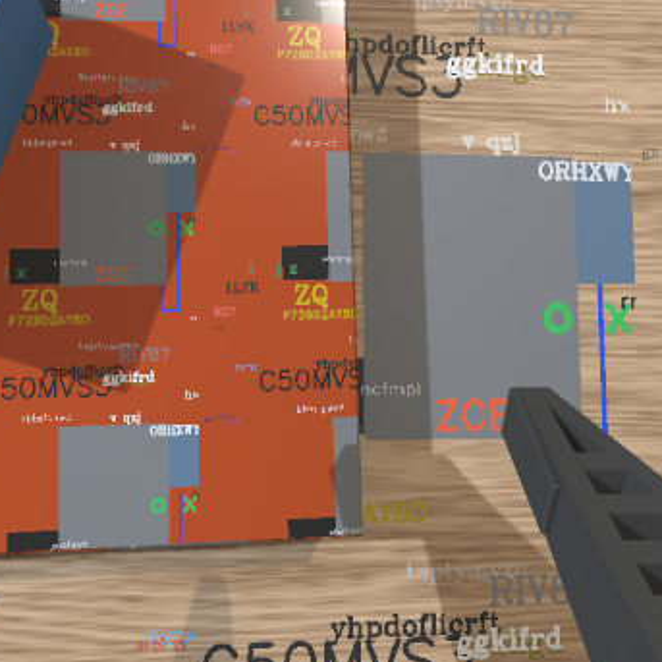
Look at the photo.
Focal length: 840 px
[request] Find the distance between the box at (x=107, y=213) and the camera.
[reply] approximately 0.203 metres
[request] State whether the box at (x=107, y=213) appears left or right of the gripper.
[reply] left
